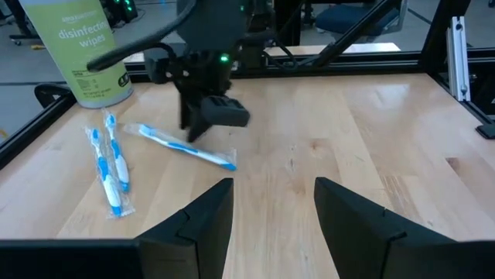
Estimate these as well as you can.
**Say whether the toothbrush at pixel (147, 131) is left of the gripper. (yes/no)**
yes

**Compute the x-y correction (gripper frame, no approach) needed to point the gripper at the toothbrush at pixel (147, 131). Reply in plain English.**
The sideways and vertical offset from the gripper's axis to the toothbrush at pixel (147, 131) is 17.8 centimetres left and 6.8 centimetres down.

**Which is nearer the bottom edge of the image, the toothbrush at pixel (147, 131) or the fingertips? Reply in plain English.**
The fingertips are closer to the bottom edge than the toothbrush at pixel (147, 131).

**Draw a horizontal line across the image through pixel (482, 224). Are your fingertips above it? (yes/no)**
Yes.

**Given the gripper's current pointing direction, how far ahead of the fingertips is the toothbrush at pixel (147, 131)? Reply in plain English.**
The fingertips would draw level with the toothbrush at pixel (147, 131) after a forward move of 29.3 centimetres.

